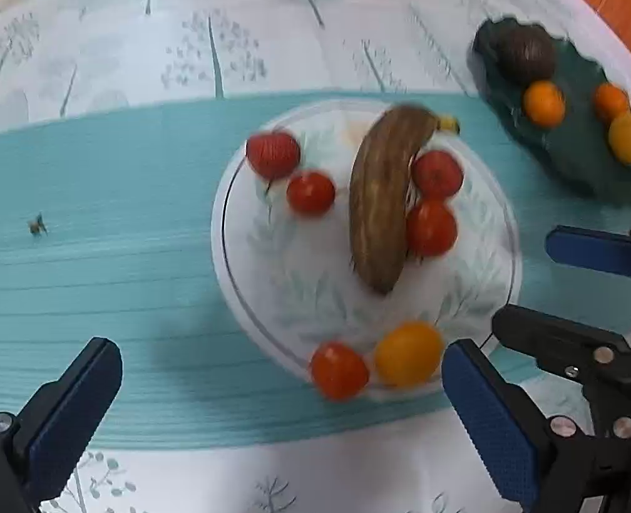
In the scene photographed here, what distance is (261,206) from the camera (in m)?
0.23

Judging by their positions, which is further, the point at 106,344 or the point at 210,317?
the point at 210,317

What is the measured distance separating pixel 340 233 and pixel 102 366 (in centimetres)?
15.8

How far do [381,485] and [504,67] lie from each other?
33.7 centimetres

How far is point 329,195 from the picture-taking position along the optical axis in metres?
0.22

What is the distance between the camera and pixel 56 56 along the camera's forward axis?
260 mm

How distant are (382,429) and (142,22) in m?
0.38

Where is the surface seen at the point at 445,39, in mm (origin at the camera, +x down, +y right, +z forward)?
(-213, 136, 327)

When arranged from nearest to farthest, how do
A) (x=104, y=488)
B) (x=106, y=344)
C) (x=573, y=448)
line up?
(x=573, y=448), (x=106, y=344), (x=104, y=488)

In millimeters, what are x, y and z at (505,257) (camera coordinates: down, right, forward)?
(2, 128, 237)

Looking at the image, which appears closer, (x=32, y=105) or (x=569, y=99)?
(x=32, y=105)

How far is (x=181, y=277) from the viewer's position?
0.667 feet

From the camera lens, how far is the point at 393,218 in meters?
0.20

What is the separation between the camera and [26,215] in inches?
7.92

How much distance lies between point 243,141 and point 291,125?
1.42 inches

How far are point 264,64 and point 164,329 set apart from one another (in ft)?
0.70

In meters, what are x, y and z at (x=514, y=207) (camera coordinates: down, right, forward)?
(-0.033, 0.147, 0.255)

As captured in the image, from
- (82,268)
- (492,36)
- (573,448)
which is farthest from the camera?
(492,36)

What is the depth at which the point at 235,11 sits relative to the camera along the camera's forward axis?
0.30m

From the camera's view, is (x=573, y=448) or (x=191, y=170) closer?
(x=573, y=448)

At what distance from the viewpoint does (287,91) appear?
0.27 m

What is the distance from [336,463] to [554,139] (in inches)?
11.94

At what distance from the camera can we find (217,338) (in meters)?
0.19
